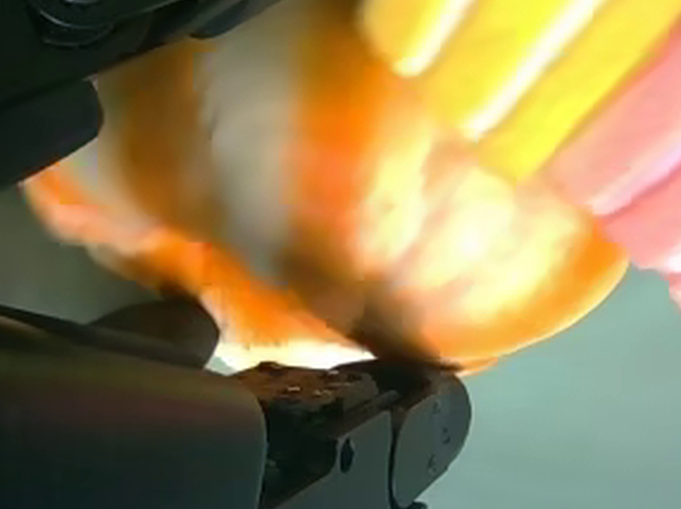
distance from camera to the point at (x=325, y=177)?
A: 46 millimetres B: 121 millimetres C: 75 millimetres
-> B
What's the range from the camera to the point at (x=344, y=241)?
A: 126 millimetres B: 46 millimetres C: 28 millimetres D: 76 millimetres
-> A
What is the depth value of the point at (x=13, y=82)?
A: 76 millimetres B: 23 millimetres C: 41 millimetres
-> A
How much distance separates the camera from the point at (x=213, y=255)?
A: 126 millimetres B: 62 millimetres
-> A
What's the depth of the point at (x=151, y=210) in this frame?
A: 70 millimetres B: 23 millimetres C: 40 millimetres D: 122 millimetres
-> D
If you stretched a string from the point at (x=298, y=186) straight to the point at (x=13, y=82), how long would it be?
A: 25 millimetres B: 108 millimetres C: 12 millimetres D: 52 millimetres
-> D
Say how far the point at (x=344, y=241) is from the point at (x=151, y=210).
A: 26 millimetres B: 15 millimetres
-> A
